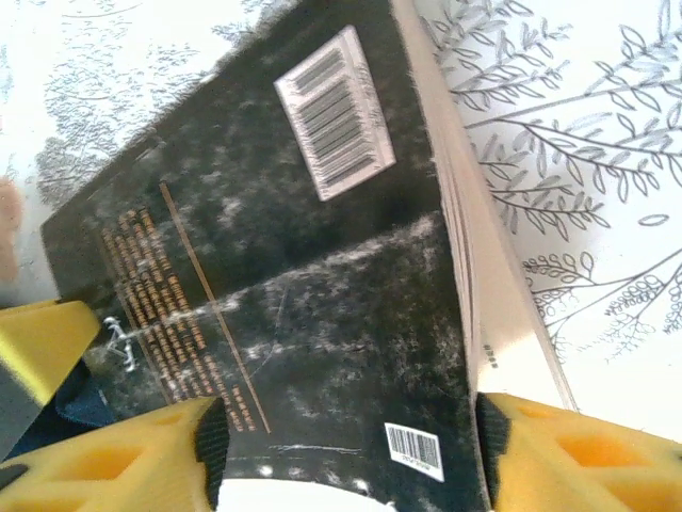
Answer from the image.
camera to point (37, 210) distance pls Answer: 23.5 cm
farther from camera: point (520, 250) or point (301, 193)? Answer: point (301, 193)
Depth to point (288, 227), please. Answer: 14.8 cm
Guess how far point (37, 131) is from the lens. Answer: 21.6 cm
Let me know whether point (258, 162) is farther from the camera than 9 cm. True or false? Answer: true
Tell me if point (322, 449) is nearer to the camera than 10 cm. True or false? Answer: false
